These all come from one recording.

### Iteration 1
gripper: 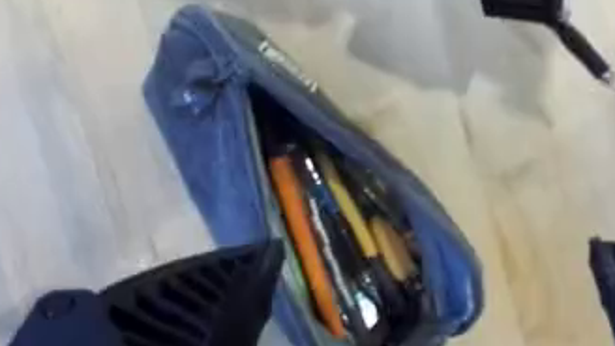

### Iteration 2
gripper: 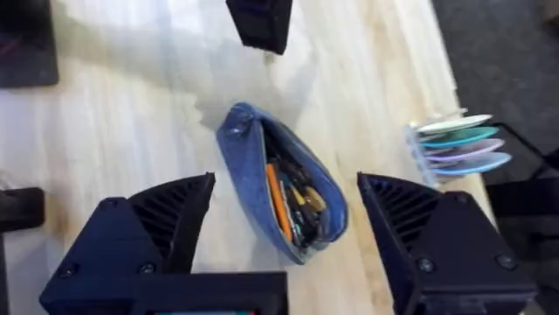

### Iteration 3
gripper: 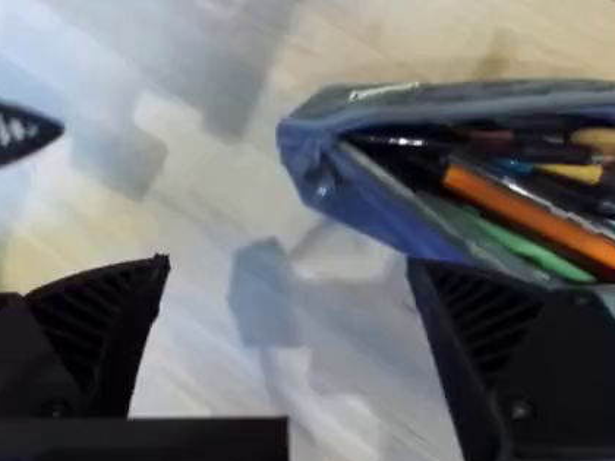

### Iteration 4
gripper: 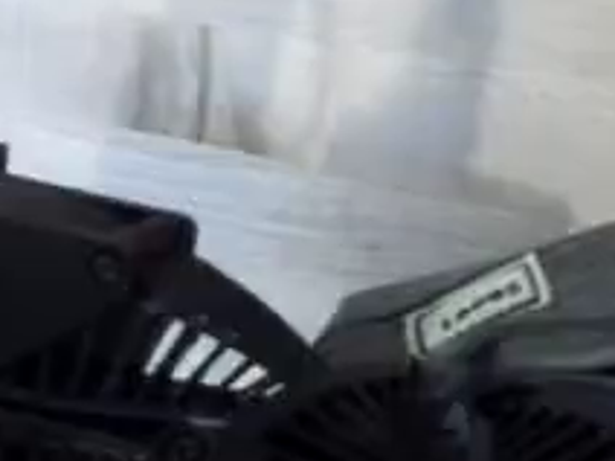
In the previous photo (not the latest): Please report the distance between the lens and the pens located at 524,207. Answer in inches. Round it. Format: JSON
{"estimate_in": 11}
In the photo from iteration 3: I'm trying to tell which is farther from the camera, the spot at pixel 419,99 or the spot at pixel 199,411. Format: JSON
{"estimate": "spot at pixel 199,411"}
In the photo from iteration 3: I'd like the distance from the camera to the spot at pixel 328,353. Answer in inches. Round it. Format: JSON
{"estimate_in": 14}
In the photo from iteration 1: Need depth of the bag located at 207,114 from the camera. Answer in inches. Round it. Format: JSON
{"estimate_in": 14}
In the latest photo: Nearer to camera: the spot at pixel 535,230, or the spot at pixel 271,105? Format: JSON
{"estimate": "spot at pixel 535,230"}
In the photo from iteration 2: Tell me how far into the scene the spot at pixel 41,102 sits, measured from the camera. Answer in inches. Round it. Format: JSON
{"estimate_in": 16}
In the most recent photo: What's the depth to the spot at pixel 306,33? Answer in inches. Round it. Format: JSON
{"estimate_in": 16}
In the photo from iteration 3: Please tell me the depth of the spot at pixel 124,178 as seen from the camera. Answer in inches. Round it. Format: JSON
{"estimate_in": 14}
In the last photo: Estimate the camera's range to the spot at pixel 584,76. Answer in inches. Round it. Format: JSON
{"estimate_in": 13}
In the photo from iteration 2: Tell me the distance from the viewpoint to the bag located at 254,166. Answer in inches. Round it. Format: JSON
{"estimate_in": 16}
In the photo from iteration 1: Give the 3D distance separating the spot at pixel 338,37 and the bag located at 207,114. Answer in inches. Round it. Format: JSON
{"estimate_in": 5}
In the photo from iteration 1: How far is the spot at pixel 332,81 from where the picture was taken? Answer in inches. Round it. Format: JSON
{"estimate_in": 17}
